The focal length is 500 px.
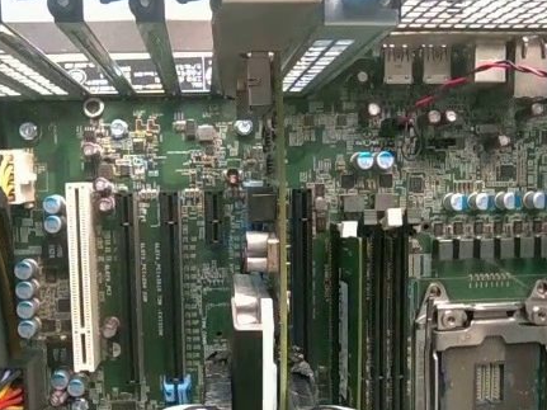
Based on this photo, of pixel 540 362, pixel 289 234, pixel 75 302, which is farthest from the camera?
pixel 540 362

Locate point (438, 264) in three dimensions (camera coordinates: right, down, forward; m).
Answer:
(0.081, 0.030, 0.252)

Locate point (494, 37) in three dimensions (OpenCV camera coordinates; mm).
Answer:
(92, -70, 219)

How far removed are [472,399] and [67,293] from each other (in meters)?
0.21

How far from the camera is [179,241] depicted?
0.758 feet

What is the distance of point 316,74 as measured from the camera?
19.3 cm

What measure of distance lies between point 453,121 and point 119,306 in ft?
0.58

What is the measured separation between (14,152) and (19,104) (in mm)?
31

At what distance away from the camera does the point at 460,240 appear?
250 mm

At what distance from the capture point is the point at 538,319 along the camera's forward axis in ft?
0.84

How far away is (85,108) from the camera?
0.23 metres

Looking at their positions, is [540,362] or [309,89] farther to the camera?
[540,362]

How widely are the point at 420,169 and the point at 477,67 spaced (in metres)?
0.05

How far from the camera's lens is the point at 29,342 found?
22.2 cm

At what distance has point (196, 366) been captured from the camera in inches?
9.31

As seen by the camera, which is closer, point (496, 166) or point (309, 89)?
point (309, 89)

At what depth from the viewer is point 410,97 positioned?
24.4cm

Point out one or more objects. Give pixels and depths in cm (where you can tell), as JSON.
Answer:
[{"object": "empty processor socket", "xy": [485, 376], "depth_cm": 25.5}, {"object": "silver end bracket", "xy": [263, 3], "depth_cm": 12.3}, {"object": "gpu", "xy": [255, 338]}]
